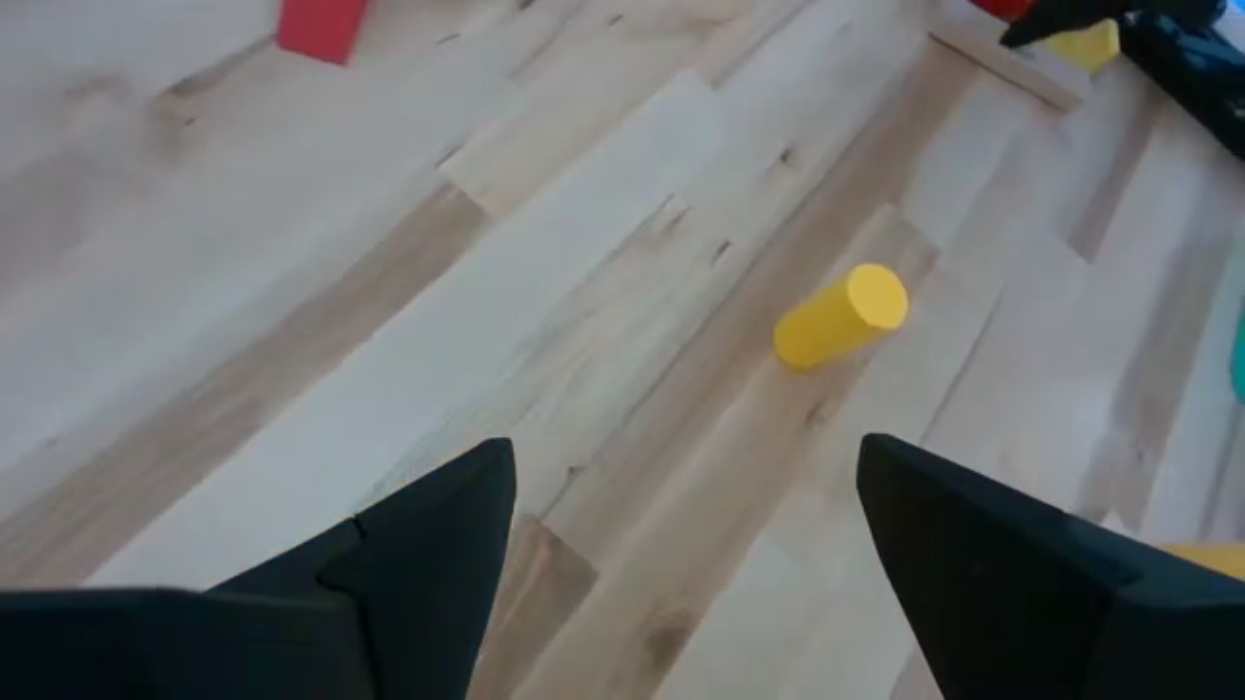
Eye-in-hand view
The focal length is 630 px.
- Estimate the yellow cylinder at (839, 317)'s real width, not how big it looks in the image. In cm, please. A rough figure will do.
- Around 3 cm, I'd say.
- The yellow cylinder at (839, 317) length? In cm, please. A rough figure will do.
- That's around 7 cm.
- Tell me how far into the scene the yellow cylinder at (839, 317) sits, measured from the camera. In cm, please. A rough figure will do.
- Roughly 26 cm.
